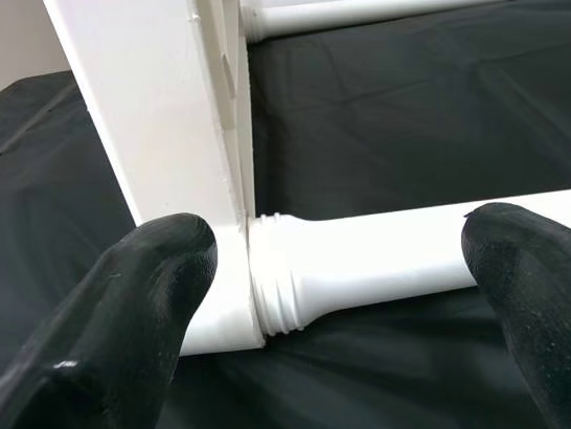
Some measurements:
proximity winner the point at (215, 133) vs the point at (403, 290) - the point at (215, 133)
3D distance between the point at (403, 290) and the point at (215, 133) - 92 mm
closer to viewer the point at (320, 39) vs the point at (329, 262) - the point at (329, 262)
the point at (19, 157) or the point at (342, 159) farther away - the point at (19, 157)
depth of the point at (424, 59) - 423 mm
Euclidean distance the point at (19, 157) to the point at (320, 39) - 367 mm
distance from the point at (342, 159) to the point at (329, 262) - 140 mm
